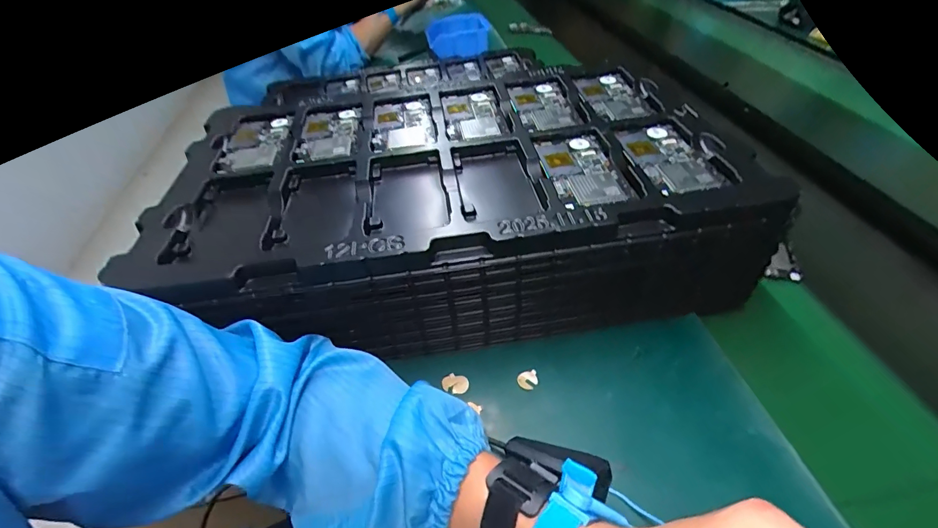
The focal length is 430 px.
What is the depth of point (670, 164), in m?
0.407
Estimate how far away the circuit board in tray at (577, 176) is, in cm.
40.4
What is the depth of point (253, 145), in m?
0.463
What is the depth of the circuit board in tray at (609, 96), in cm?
50.7
